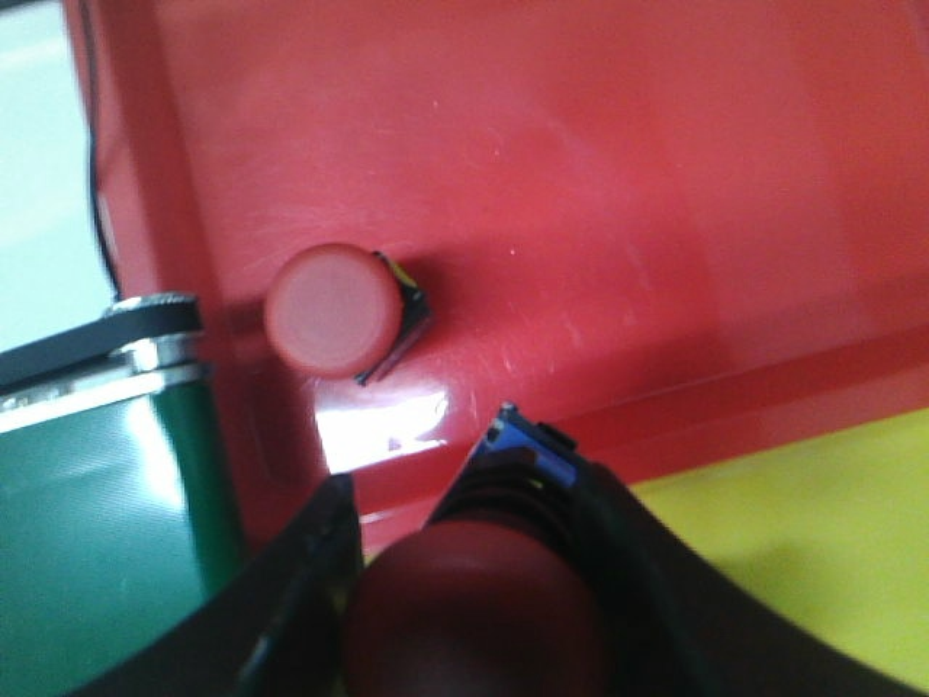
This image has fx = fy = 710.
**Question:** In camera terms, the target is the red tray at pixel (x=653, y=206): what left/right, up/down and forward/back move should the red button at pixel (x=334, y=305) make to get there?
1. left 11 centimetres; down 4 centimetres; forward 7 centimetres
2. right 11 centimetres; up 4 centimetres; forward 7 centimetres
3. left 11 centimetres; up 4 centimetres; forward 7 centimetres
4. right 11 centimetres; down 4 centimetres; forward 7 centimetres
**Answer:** 2.

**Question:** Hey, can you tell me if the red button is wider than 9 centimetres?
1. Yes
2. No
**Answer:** 2.

